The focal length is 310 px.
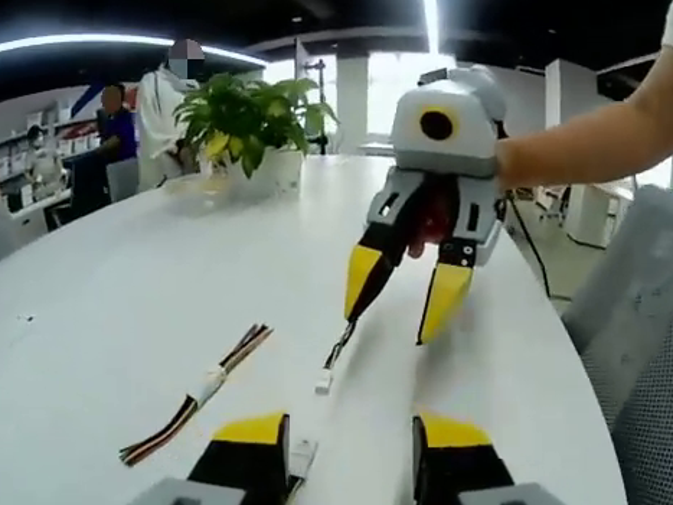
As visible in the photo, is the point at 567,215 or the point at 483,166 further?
the point at 567,215

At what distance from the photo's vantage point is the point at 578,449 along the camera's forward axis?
111 mm

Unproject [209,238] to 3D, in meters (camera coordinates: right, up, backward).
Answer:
(-0.205, 0.024, -0.463)

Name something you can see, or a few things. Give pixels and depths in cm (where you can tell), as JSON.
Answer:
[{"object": "multicoloured cable", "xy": [193, 401]}, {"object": "dark cable", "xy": [335, 358]}, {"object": "white table", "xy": [71, 321]}, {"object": "potted plant", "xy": [250, 126], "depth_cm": 60.0}]

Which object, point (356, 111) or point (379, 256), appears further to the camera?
point (356, 111)

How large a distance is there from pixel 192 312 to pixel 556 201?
4.37 m

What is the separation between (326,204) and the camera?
64.1 centimetres

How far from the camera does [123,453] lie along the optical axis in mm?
119

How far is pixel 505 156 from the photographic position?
0.25 meters

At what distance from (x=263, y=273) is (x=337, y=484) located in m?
0.26

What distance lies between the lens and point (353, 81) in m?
4.89

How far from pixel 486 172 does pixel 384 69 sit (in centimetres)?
553.8

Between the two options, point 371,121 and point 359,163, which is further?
point 371,121

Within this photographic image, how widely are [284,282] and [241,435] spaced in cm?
24.6

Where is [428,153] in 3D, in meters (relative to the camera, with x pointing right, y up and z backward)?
(0.064, 0.071, -0.201)

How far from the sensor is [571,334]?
0.23 meters

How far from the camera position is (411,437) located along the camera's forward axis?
5.72 inches

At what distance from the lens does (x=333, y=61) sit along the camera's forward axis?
4840mm
